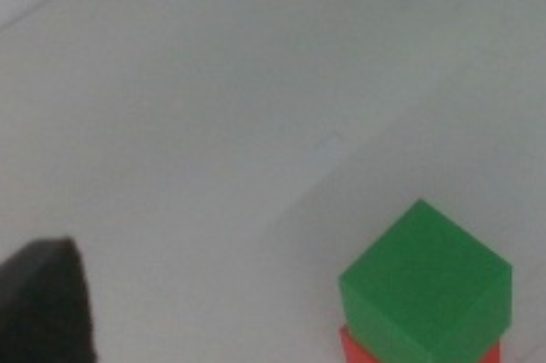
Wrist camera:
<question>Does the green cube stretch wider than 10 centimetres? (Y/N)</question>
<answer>N</answer>
